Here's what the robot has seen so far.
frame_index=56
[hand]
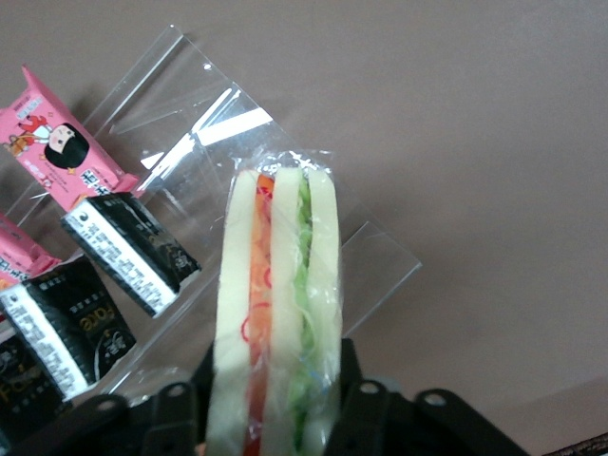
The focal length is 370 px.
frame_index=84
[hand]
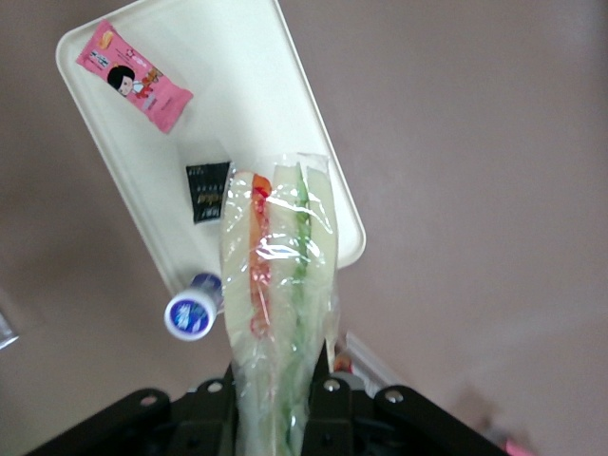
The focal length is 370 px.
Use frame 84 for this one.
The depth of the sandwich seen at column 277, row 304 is 144 mm.
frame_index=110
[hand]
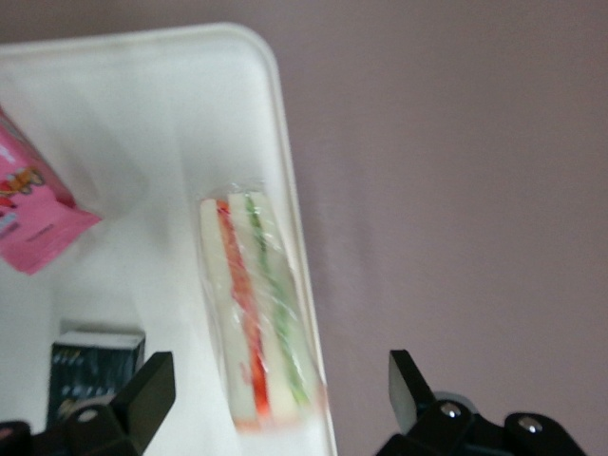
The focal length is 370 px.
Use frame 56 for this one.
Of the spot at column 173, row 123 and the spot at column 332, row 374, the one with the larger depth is the spot at column 173, row 123.
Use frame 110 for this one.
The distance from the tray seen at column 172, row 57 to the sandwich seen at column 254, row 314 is 183 mm.
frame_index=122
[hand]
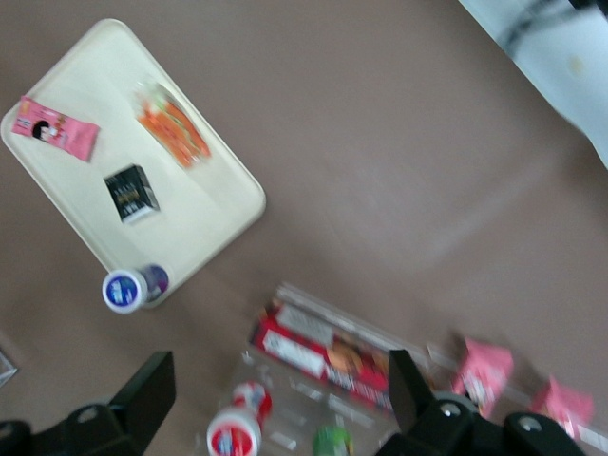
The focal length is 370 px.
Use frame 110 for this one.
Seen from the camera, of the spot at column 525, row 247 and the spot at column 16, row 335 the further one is the spot at column 525, row 247.
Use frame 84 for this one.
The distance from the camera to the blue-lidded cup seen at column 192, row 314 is 410 mm.
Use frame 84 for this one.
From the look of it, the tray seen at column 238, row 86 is 439 mm from the camera.
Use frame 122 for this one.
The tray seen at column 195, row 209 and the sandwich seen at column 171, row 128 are 127 mm apart.
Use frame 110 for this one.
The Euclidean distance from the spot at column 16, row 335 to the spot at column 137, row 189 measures 132 mm.
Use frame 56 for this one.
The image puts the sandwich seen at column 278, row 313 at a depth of 128 mm.
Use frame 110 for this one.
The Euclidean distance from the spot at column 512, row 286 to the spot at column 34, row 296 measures 361 mm.
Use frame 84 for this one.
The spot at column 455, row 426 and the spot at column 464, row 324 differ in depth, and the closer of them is the spot at column 455, row 426.
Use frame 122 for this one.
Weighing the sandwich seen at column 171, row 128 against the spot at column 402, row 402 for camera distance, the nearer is the spot at column 402, row 402.
